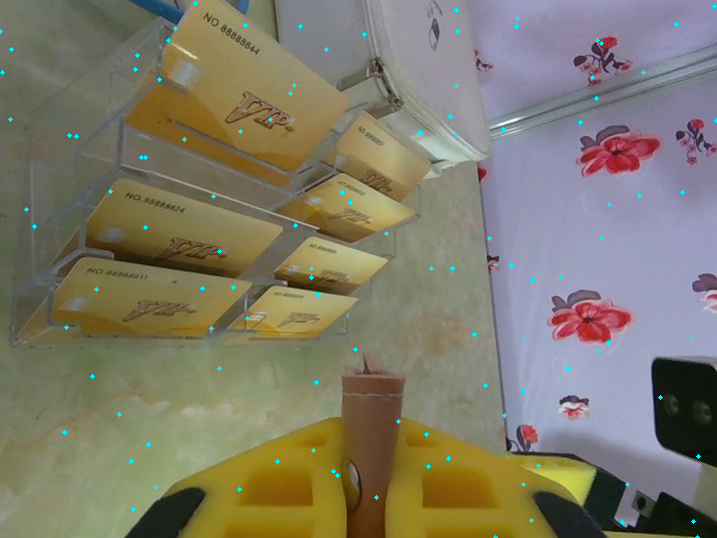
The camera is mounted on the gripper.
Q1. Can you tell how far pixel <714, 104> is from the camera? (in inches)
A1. Around 26.7 inches

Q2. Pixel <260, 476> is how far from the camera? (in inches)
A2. Around 2.7 inches

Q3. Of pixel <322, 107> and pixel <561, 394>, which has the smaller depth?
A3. Pixel <322, 107>

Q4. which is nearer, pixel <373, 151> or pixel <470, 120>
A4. Pixel <373, 151>

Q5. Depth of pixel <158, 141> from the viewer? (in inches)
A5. Around 7.0 inches

